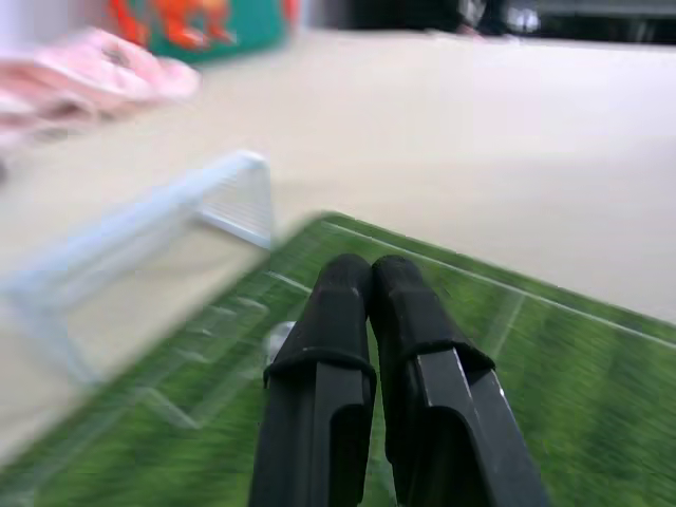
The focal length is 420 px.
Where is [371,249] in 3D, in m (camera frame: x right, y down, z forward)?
(0.019, -0.003, 0.236)

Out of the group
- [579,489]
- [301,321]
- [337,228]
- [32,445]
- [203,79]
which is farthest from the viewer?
[203,79]

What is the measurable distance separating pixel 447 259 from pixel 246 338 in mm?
112

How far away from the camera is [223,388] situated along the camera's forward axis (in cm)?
17.2

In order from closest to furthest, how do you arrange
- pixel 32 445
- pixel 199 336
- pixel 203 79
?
pixel 32 445 → pixel 199 336 → pixel 203 79

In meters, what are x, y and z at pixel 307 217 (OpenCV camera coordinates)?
(-0.020, -0.025, 0.276)

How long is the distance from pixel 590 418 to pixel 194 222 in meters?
0.247

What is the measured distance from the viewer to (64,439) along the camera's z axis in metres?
0.159

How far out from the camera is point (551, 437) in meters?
0.142

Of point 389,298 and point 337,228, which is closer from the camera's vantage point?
point 389,298

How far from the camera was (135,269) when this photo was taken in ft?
0.809

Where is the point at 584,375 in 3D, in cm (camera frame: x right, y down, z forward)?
(9.6, 4.7, 16.0)

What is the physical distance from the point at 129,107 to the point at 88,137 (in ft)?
0.189

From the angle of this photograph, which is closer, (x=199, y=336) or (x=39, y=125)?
(x=199, y=336)

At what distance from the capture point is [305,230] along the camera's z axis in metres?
0.258

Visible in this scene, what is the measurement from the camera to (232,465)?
0.145 metres

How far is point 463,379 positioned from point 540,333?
5.35 inches

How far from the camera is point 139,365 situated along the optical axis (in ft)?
0.606

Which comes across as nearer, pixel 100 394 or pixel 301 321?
pixel 301 321

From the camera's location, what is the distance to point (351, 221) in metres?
0.259

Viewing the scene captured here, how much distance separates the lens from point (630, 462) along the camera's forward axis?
133 mm

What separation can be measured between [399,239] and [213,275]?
0.109m
